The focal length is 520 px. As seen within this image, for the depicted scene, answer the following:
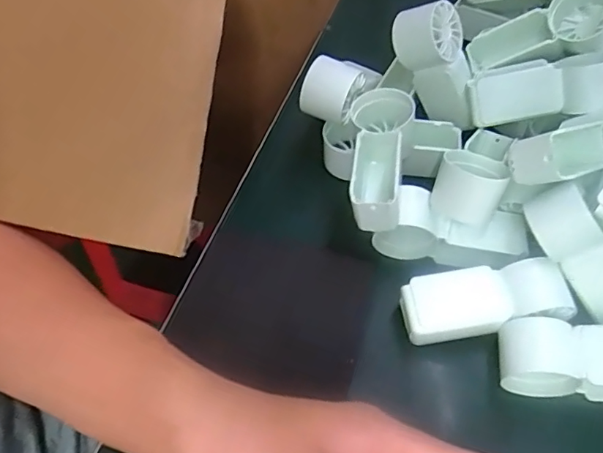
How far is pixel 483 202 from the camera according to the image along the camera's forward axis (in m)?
0.295

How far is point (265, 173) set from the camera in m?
0.374

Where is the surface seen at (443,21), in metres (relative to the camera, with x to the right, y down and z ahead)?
(0.094, -0.135, 0.338)

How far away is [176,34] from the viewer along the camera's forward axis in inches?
12.35

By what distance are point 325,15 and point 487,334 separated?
0.309m

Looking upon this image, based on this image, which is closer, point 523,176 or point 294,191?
point 523,176

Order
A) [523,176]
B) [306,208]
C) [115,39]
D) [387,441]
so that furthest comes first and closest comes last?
[306,208]
[115,39]
[523,176]
[387,441]

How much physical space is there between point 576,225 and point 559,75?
11.0 cm

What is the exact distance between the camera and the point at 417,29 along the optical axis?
0.342 m

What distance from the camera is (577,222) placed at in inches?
10.86

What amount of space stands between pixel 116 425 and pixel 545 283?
9.45 inches

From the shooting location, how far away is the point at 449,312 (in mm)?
309

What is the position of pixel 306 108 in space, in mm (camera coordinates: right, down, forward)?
(4, -81, 356)

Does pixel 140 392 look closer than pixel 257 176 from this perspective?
Yes

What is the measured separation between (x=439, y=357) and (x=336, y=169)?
0.146 m

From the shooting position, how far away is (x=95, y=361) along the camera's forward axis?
0.253 metres

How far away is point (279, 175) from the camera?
37.3cm

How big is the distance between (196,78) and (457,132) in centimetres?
17.9

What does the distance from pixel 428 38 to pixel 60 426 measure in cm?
38.8

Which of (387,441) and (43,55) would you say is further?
(43,55)

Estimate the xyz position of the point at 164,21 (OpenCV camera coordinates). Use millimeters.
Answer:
(-82, -123, 314)

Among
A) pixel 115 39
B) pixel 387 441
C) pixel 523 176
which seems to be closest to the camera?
pixel 387 441

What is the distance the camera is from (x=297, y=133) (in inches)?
14.46
